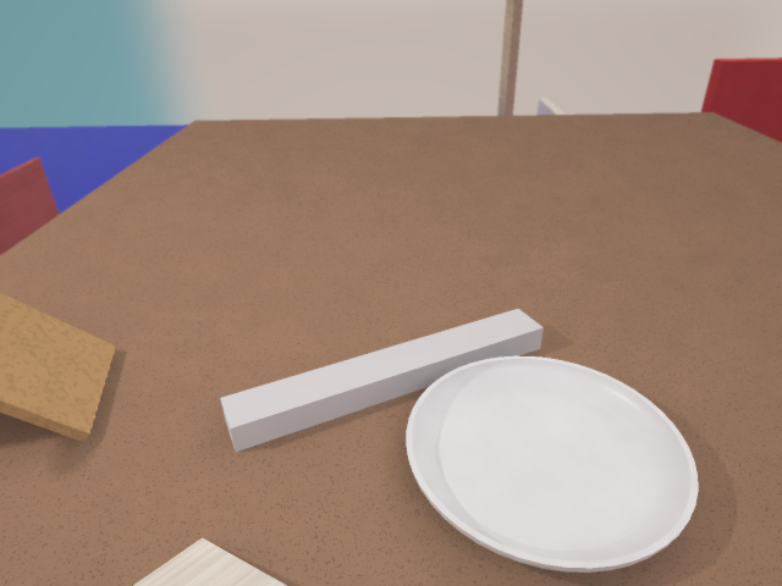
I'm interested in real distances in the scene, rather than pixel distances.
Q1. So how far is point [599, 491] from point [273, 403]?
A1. 20 centimetres.

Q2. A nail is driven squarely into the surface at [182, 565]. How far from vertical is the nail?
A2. 33 degrees.

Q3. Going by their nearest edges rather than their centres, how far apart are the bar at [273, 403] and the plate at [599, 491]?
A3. 1 centimetre.

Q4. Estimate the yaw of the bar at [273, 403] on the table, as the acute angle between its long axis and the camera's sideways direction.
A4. 26 degrees.

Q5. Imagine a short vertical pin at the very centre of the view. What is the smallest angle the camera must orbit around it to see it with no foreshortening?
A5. 30 degrees.

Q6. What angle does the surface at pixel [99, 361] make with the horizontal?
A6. 44 degrees.

